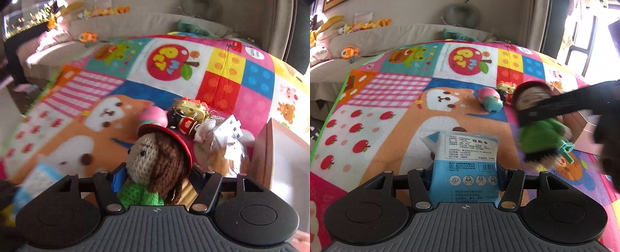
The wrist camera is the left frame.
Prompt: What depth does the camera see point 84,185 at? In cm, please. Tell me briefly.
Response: Maybe 7.9 cm.

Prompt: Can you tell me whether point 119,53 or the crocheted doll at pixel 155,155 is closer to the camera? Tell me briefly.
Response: That's the crocheted doll at pixel 155,155.

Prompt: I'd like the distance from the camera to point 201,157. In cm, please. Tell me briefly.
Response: About 22.1 cm from the camera.

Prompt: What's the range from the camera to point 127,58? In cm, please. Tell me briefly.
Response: 39.8 cm or so.

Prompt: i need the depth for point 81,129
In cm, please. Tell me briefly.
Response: About 24.6 cm from the camera.

